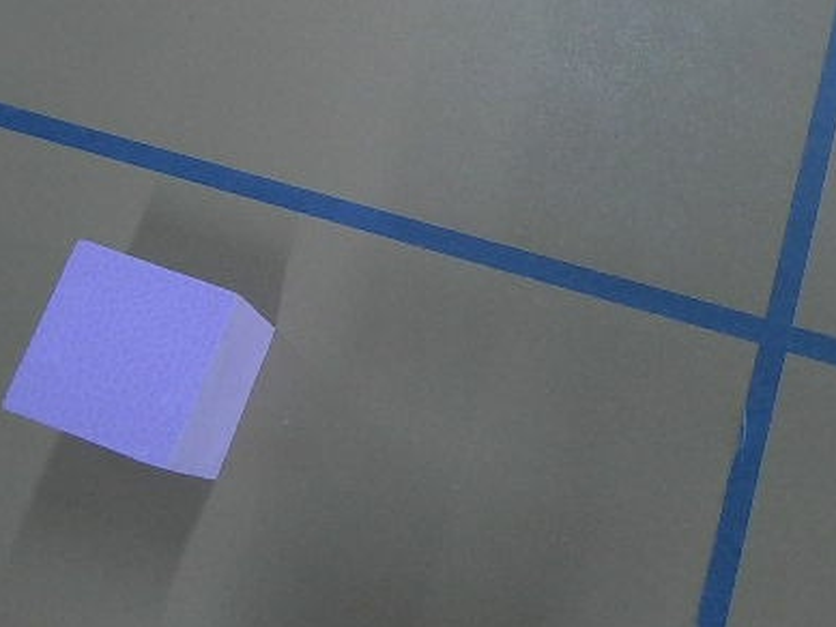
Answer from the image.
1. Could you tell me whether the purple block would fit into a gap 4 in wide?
Yes.
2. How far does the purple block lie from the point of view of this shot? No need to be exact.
About 13 in.
